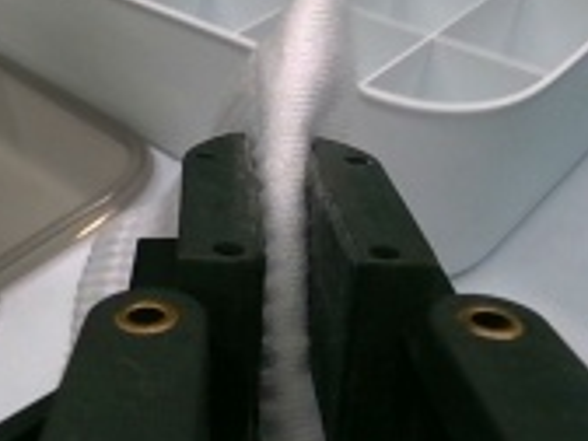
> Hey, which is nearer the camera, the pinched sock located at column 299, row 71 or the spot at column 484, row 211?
For the pinched sock located at column 299, row 71 versus the spot at column 484, row 211, closer to the camera is the pinched sock located at column 299, row 71.
